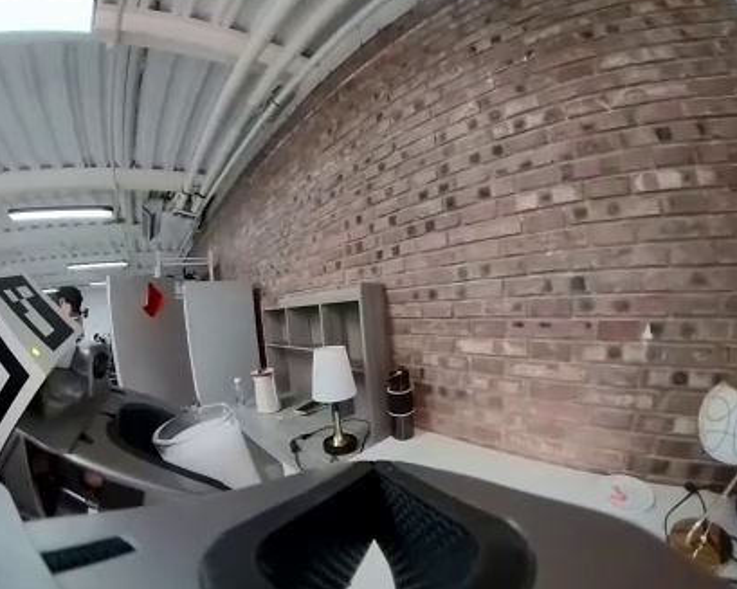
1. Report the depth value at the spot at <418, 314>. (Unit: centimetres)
97.2 cm
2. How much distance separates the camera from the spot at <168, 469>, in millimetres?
104 mm
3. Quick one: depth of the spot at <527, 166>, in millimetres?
681 mm
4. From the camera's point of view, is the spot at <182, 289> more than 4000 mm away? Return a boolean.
false
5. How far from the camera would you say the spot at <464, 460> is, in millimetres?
720 mm
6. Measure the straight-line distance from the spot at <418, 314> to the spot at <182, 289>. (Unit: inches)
60.7 in
